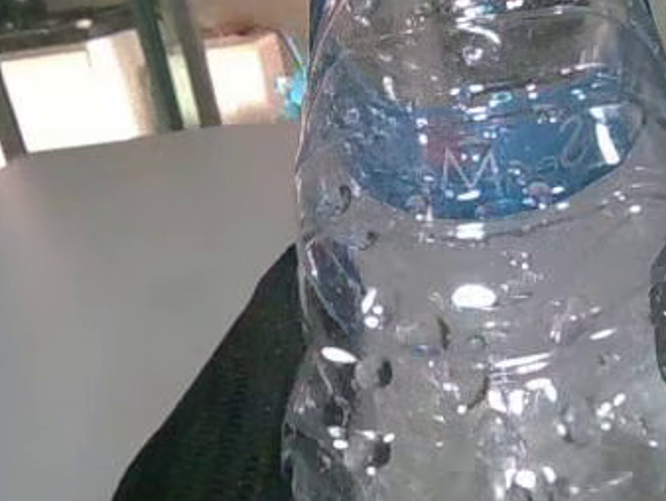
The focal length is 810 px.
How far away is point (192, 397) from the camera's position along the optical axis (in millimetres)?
75

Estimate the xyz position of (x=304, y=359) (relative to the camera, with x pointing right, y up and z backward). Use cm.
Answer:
(-0.2, -1.0, -7.5)

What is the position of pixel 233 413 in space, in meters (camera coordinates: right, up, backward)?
(-0.008, -0.014, -0.070)

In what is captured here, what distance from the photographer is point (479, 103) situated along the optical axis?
3.51 inches

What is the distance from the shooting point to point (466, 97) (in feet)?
0.295

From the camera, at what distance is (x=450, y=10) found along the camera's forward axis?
0.097 meters

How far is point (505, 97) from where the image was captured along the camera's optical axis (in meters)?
0.089

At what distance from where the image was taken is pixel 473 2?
0.096 m

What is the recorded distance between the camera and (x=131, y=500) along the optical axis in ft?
0.218

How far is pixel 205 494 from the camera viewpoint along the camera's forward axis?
6.4 cm

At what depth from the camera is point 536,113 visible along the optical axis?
87 millimetres

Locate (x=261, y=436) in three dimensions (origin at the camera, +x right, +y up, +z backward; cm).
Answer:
(-0.6, -1.5, -6.8)
